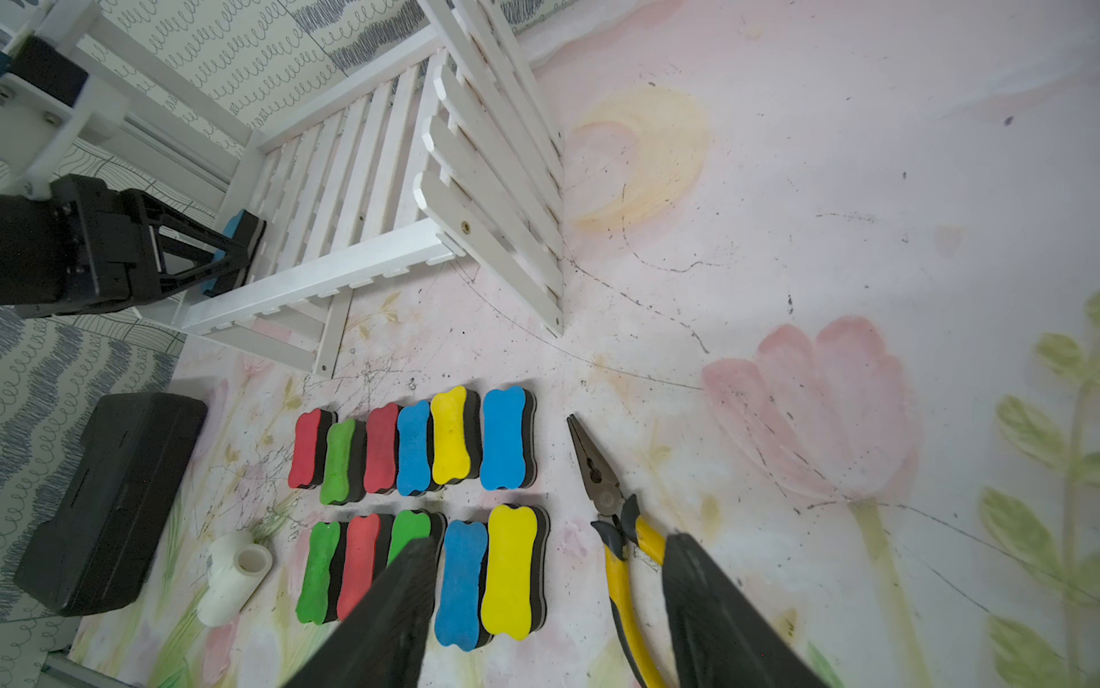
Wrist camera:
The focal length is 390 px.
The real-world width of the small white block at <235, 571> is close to 5 centimetres.
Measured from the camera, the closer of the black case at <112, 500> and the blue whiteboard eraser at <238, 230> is the blue whiteboard eraser.
